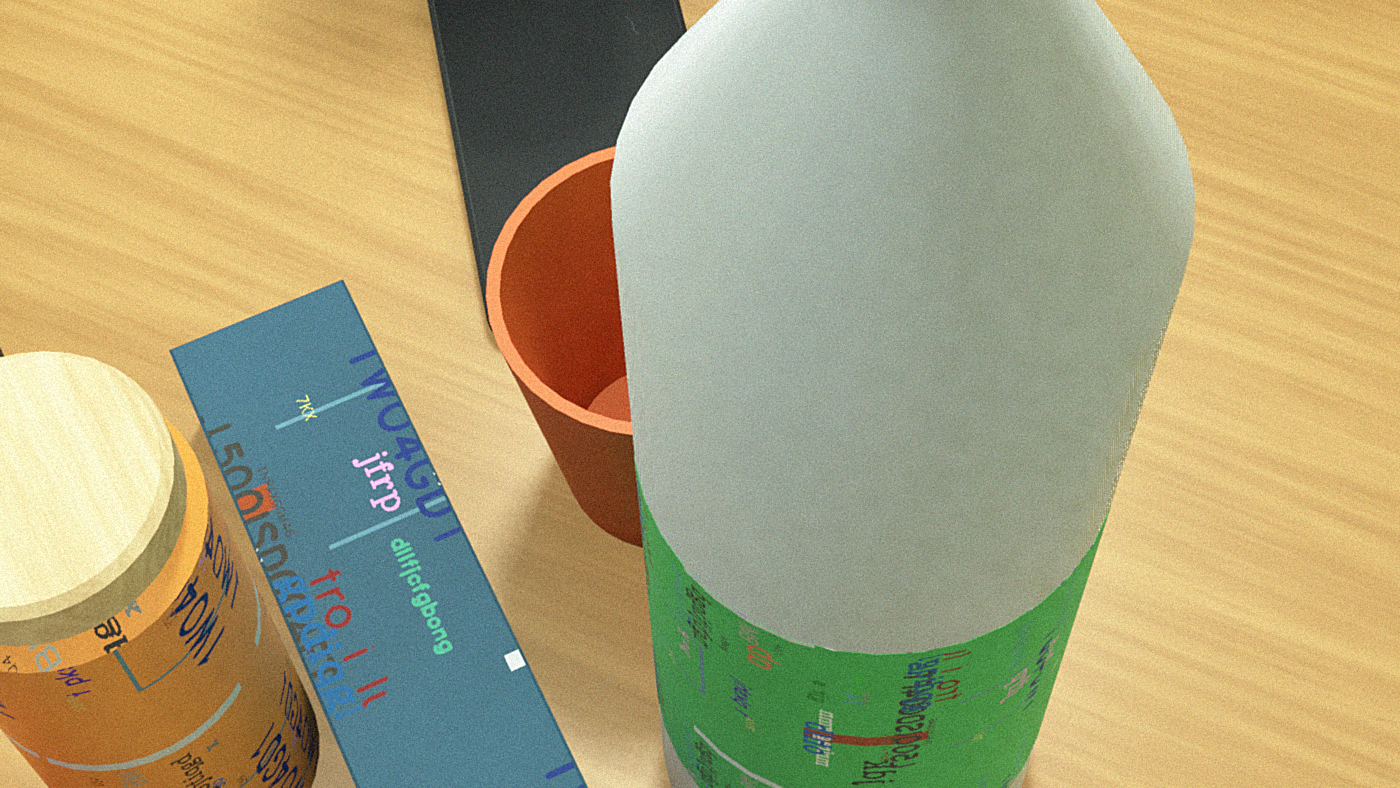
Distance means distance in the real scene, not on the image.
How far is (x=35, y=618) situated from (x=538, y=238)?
169mm

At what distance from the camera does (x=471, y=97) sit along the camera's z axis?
24.60 inches

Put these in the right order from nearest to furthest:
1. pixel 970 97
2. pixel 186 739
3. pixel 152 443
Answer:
pixel 970 97
pixel 152 443
pixel 186 739

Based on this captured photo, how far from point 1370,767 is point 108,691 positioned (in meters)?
0.29

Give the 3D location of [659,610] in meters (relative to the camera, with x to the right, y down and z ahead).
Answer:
(-0.008, 0.042, 0.435)

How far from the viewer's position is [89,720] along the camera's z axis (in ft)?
1.42

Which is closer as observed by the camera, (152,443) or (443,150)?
(152,443)

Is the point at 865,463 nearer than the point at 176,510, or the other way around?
the point at 865,463

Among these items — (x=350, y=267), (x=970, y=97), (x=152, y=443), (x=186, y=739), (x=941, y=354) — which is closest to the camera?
(x=970, y=97)

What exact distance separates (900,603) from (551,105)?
29.2cm

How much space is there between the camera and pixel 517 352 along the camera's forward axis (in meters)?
0.50

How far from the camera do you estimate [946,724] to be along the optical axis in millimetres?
419

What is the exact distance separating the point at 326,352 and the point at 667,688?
0.14m

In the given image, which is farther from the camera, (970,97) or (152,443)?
(152,443)

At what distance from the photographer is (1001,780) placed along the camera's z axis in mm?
477

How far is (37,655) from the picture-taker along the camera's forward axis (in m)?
0.41

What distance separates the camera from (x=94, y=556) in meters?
0.40

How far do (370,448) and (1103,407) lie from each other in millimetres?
250

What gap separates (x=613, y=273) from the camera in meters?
0.55

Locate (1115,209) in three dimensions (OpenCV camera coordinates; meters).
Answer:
(0.058, -0.026, 0.310)

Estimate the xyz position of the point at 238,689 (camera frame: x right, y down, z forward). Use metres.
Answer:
(-0.095, 0.061, 0.462)

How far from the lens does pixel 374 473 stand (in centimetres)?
53.4

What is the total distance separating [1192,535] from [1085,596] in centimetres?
3.3
